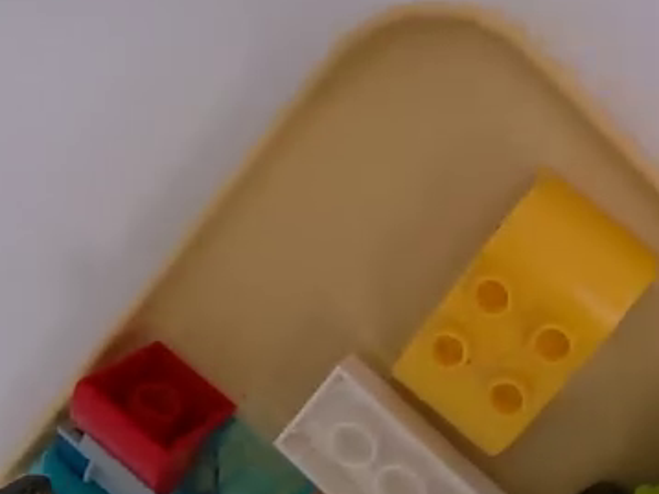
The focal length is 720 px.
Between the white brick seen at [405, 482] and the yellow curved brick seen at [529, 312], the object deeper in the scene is the white brick.
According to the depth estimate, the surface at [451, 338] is 156mm from the camera.
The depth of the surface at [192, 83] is 199mm.
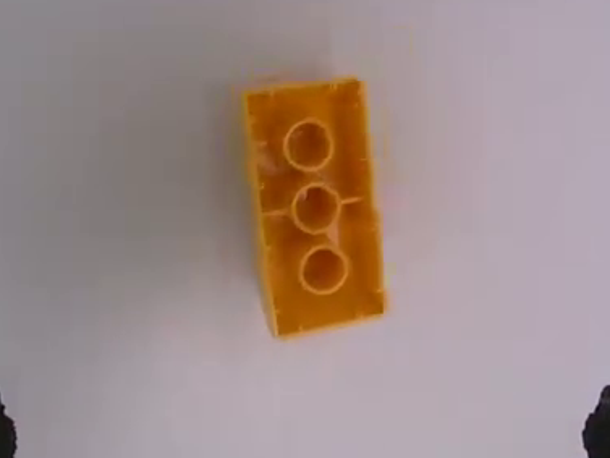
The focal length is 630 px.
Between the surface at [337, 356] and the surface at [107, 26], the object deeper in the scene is the surface at [337, 356].
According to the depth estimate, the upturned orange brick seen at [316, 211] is 165mm from the camera.
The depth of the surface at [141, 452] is 189mm.
